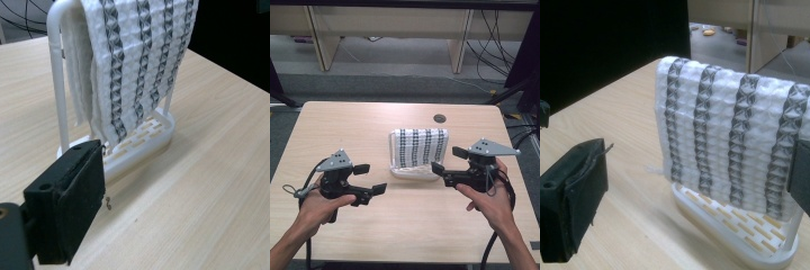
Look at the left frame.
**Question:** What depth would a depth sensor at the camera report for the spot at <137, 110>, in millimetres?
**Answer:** It's roughly 254 mm from the lens.

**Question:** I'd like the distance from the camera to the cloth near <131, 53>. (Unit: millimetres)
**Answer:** Looks like 197 mm.

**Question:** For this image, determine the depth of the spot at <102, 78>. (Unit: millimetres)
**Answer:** 188 mm, roughly.

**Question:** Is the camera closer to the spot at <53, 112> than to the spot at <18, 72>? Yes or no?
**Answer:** Yes.

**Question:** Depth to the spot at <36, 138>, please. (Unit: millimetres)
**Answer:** It's roughly 331 mm from the lens.

